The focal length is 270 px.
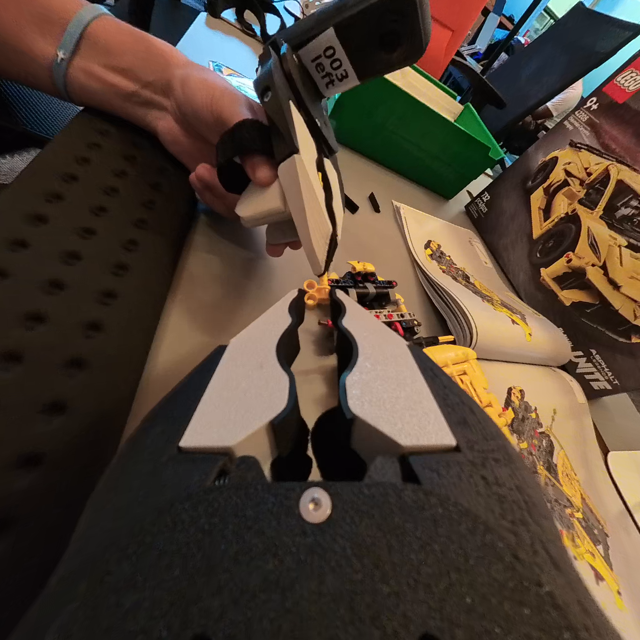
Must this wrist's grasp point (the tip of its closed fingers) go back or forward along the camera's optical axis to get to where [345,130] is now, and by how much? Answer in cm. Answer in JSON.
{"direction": "forward", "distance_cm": 26.9}

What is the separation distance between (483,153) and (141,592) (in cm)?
58.7

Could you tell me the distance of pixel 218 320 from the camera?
0.655 feet

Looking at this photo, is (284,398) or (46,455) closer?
(284,398)

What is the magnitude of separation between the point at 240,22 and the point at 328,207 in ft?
1.953

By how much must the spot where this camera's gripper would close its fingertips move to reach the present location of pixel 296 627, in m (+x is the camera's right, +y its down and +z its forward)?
(-0.002, 0.058, -0.115)

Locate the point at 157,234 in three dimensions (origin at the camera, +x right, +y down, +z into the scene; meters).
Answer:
(-0.116, -0.061, 0.191)

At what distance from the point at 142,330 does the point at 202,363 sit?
102 millimetres

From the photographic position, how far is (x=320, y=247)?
0.489ft

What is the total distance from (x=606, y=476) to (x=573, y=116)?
0.486 metres

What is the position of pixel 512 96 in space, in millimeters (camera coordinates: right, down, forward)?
(719, -834, 1003)

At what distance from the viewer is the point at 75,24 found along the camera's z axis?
0.612 ft

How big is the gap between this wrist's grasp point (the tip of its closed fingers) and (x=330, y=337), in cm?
9.0

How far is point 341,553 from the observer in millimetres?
44

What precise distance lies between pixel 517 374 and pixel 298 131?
1.053 feet

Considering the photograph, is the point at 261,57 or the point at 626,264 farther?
the point at 626,264

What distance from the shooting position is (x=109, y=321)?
0.491ft

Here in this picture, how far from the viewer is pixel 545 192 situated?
0.417 m

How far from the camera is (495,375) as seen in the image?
28.2cm

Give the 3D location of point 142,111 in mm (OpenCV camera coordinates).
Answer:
(-139, -163, 210)

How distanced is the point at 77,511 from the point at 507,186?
63.4 cm

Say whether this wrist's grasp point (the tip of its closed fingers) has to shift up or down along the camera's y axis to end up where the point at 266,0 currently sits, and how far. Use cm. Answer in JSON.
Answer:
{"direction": "up", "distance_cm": 61.2}

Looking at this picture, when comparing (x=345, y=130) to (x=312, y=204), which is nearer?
(x=312, y=204)

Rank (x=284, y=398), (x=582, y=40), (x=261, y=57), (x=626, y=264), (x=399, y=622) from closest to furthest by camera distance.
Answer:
(x=399, y=622) < (x=284, y=398) < (x=261, y=57) < (x=626, y=264) < (x=582, y=40)

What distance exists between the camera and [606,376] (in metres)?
0.350

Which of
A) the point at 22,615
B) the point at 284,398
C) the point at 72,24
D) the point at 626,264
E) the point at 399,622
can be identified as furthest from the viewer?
the point at 626,264

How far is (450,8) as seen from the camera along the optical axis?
69.6 cm
